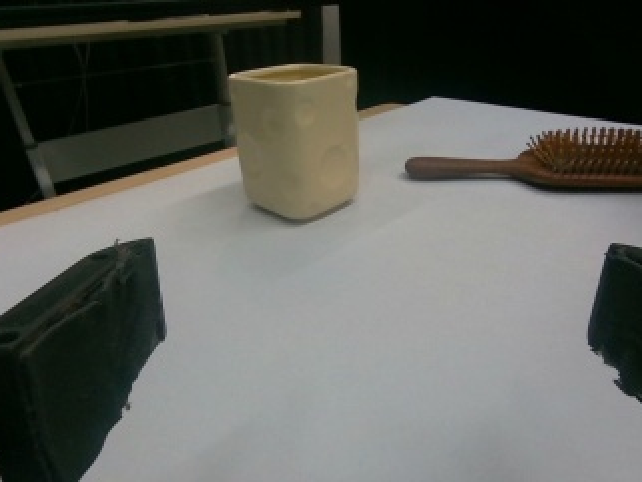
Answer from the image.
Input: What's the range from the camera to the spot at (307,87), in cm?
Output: 30.5 cm
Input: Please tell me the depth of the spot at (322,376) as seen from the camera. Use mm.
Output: 211 mm
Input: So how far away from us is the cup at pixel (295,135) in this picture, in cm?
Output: 31.6 cm
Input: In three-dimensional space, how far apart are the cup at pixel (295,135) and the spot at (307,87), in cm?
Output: 3.4 cm
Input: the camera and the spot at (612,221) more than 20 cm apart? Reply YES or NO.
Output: YES
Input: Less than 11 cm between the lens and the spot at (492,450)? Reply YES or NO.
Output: NO
